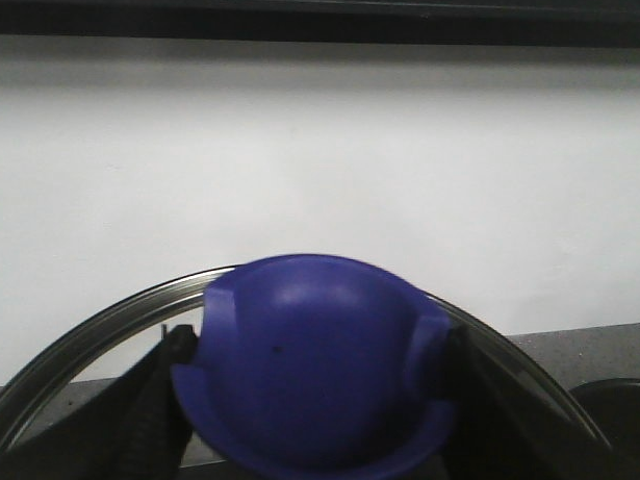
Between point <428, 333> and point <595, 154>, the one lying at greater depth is point <595, 154>.
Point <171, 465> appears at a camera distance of 101 millimetres.
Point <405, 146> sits 399 millimetres from the camera.
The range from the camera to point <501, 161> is 425 millimetres.
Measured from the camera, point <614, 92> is 411 millimetres away.
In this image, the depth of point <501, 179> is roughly 435 millimetres.
